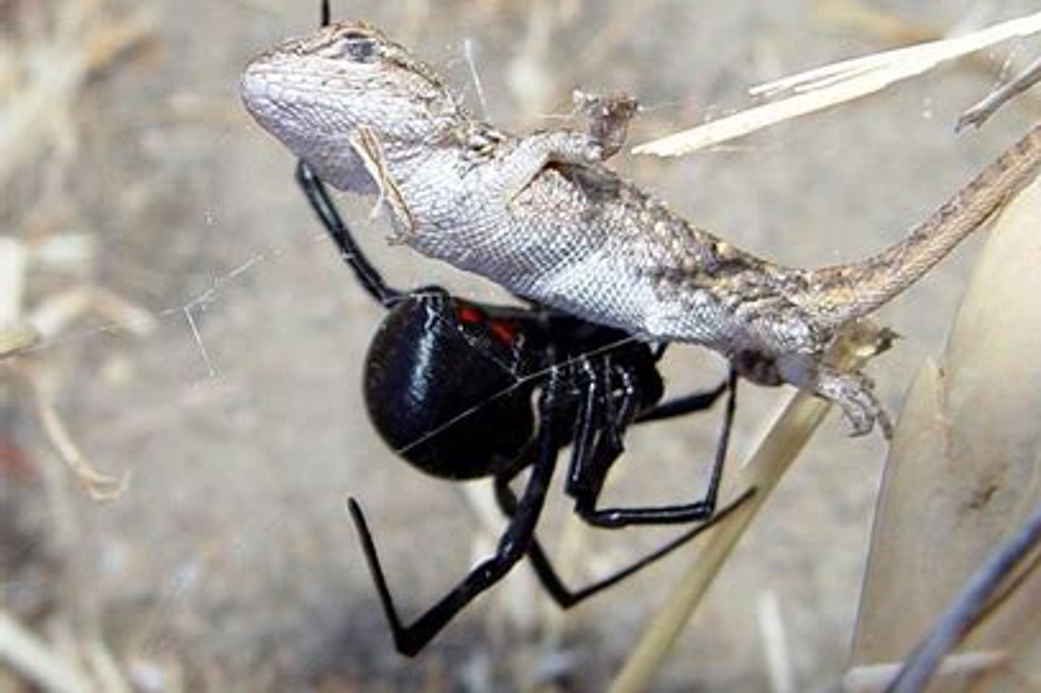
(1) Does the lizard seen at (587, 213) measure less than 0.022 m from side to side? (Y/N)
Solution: Y
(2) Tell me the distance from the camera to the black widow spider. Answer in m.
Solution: 0.112 m
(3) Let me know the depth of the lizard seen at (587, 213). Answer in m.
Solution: 0.100 m
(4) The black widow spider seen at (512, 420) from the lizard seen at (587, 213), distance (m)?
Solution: 0.016 m
